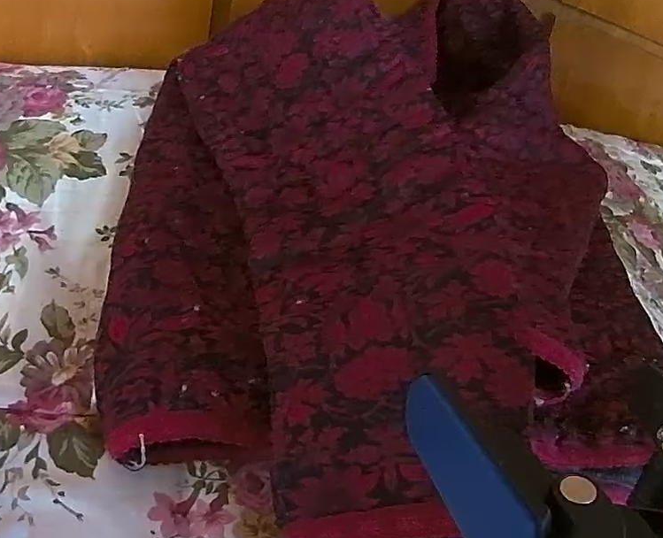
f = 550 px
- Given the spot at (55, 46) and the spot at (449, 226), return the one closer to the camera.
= spot at (449, 226)
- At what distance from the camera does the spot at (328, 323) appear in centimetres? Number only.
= 22.3
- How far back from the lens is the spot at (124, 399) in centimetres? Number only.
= 20.0
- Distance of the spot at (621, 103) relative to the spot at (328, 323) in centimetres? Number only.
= 69.3
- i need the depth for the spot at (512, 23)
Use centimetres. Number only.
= 48.7
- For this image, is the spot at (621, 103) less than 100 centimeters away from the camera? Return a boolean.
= true
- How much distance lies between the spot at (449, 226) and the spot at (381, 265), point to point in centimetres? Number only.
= 3.3
